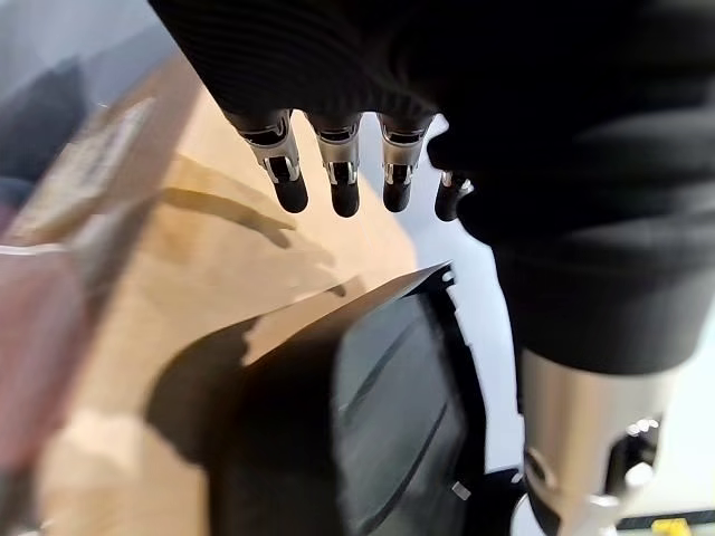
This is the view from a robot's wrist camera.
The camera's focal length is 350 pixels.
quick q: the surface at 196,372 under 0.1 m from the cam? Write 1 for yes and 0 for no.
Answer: 0
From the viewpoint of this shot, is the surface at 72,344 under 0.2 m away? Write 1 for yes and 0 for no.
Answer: 1
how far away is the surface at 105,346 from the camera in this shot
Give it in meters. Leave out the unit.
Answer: 0.117
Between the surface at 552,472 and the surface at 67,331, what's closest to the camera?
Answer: surface at 552,472
